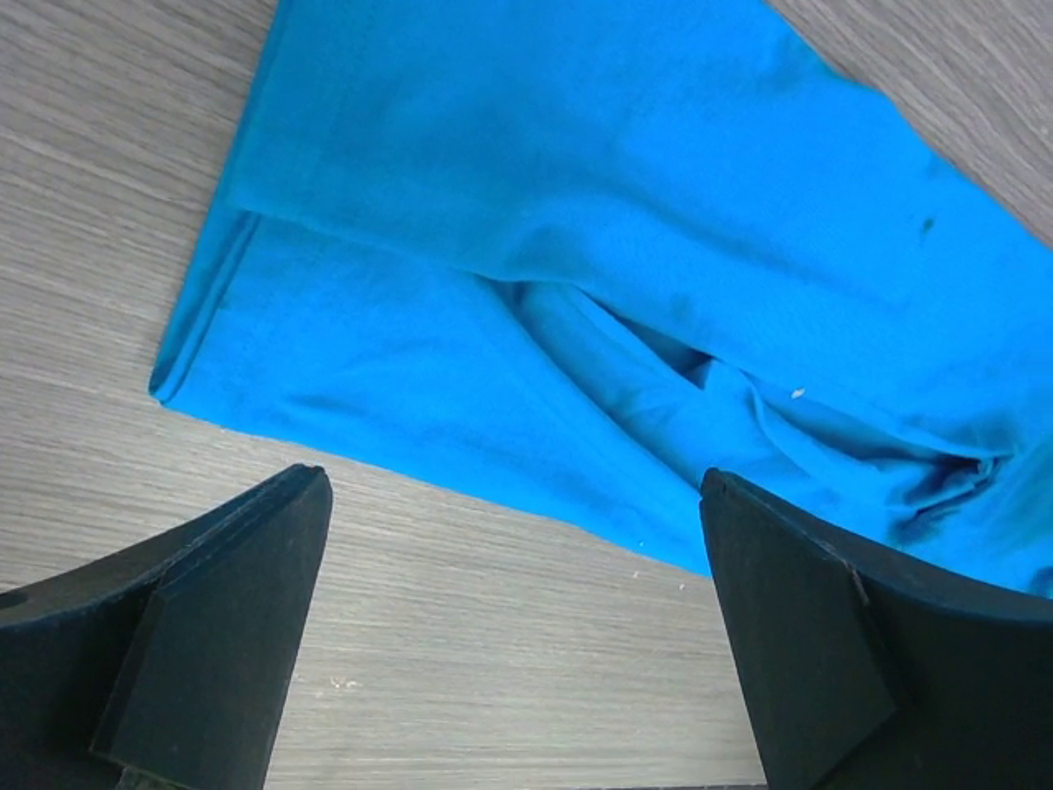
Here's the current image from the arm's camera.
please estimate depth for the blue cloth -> approx. 21.7 centimetres
